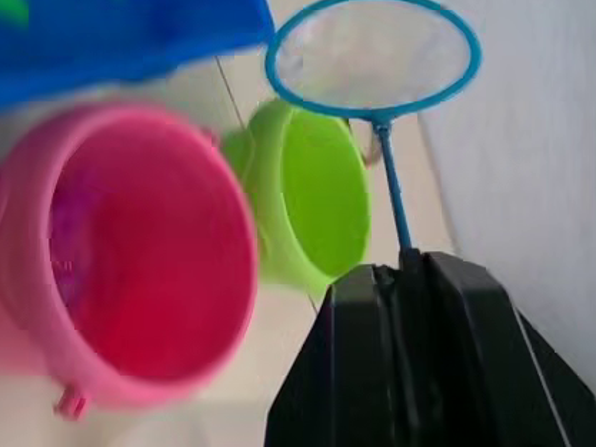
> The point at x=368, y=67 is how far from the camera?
194 millimetres.
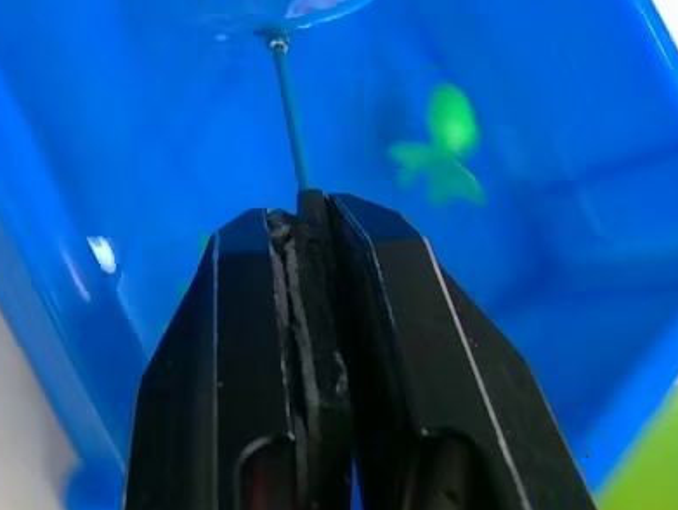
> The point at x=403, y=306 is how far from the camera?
67 millimetres.
